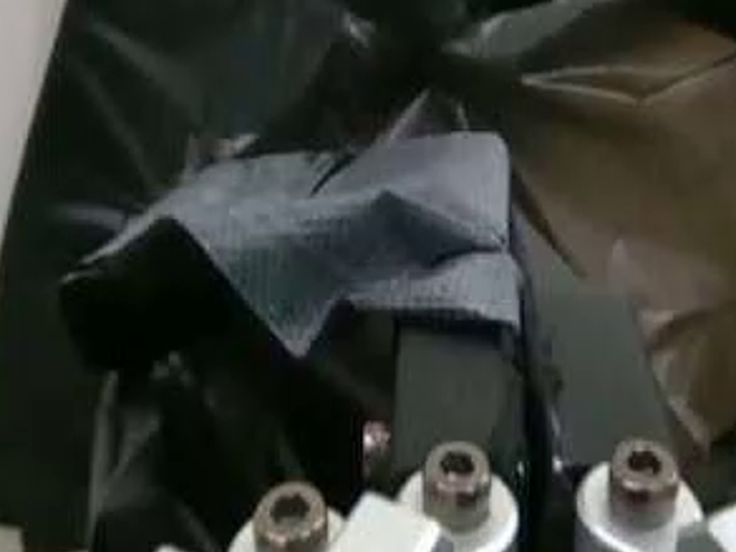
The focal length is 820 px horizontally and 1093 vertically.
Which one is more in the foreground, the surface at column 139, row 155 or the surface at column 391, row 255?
The surface at column 391, row 255
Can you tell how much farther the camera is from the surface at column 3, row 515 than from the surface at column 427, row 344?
305 mm
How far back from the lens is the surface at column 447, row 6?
443 mm
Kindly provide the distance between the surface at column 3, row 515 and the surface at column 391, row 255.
354 mm
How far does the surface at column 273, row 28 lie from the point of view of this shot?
422 mm
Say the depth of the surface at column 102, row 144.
394 mm
